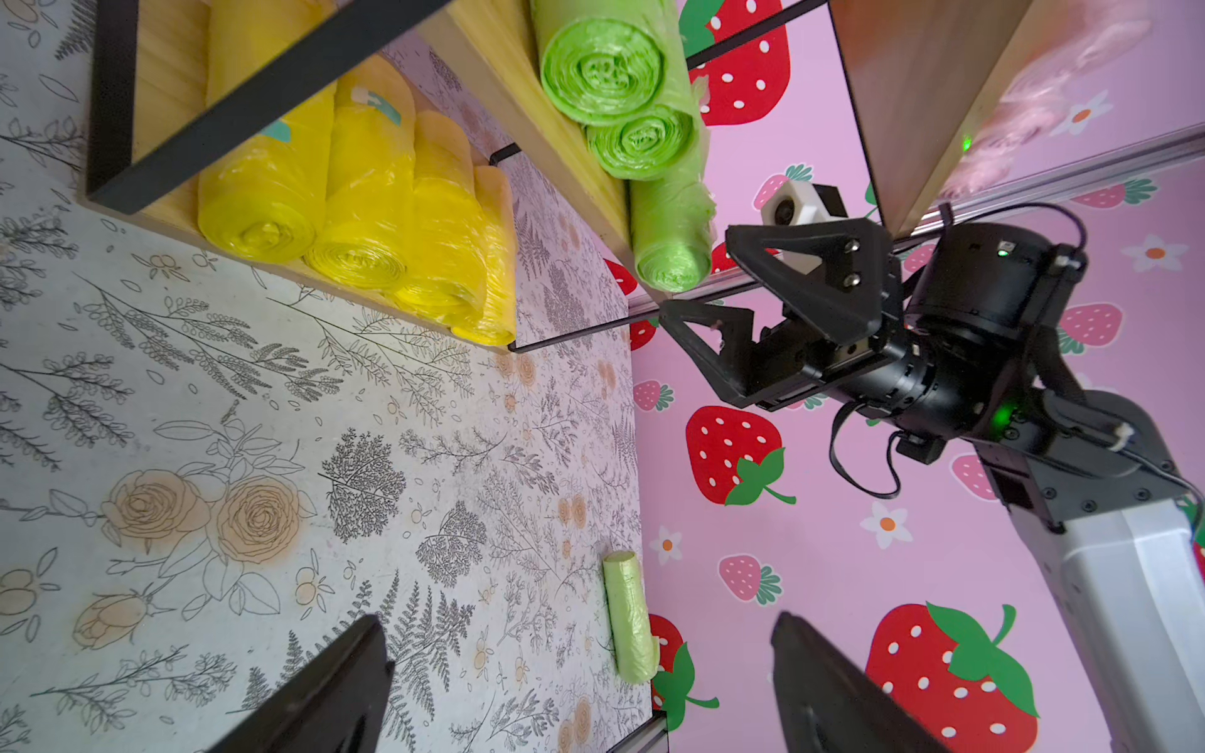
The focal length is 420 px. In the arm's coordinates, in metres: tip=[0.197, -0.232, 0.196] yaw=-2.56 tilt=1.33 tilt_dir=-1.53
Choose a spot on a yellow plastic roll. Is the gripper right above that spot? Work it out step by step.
Yellow plastic roll: pixel (261, 205)
Going straight down, the gripper lands at: (156, 637)
Error right in the image ≈ -0.049 m (measured in the arm's xy plane; from this camera angle, the point appears right of the landing spot)
Error up in the image ≈ 0.149 m
Image right, in the arm's axes = (cos(yaw), sin(yaw)) = (cos(-2.56), sin(-2.56)) = (-0.836, -0.549)
Image up, in the arm's axes = (-sin(yaw), cos(yaw)) = (0.549, -0.836)
Move = error right × image right + error up × image up = -0.049 × (-0.836, -0.549) + 0.149 × (0.549, -0.836) = (0.123, -0.098) m
New position = tip + move = (0.197, -0.232) + (0.123, -0.098) = (0.320, -0.330) m
Length of the move = √(0.123² + (-0.098)²) = 0.157 m
Lined up (within 0.02 m)? 0.157 ≥ 0.02, so no
